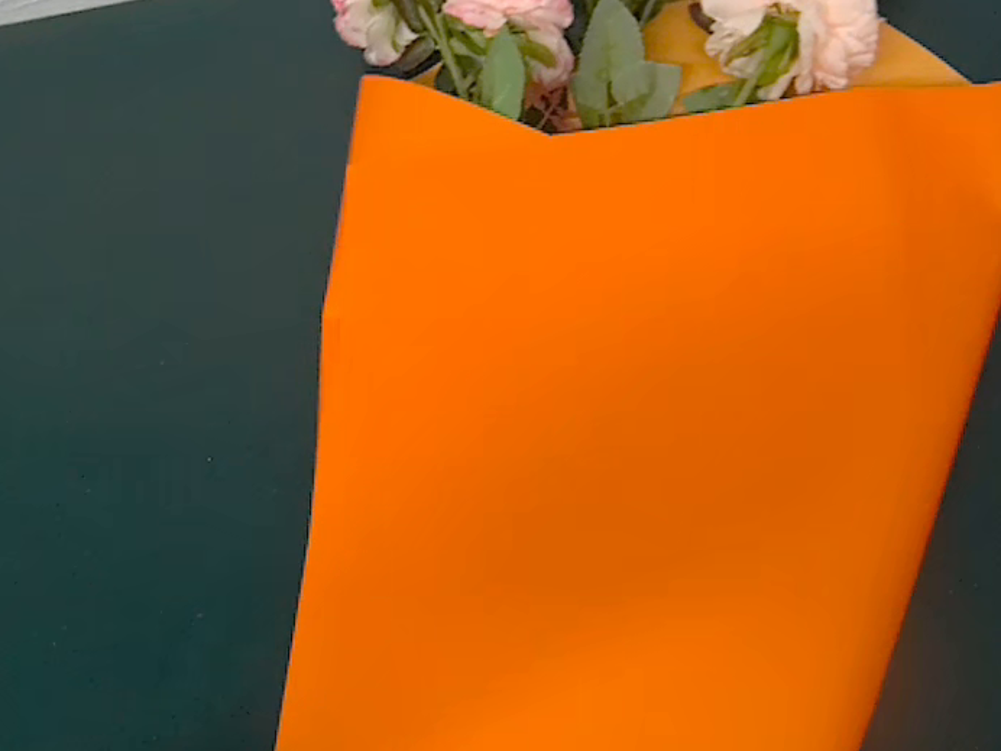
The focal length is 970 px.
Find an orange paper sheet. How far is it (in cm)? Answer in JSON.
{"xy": [656, 333], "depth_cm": 38.6}
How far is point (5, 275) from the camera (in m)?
0.536
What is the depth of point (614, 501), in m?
0.363
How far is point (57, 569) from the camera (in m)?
0.430
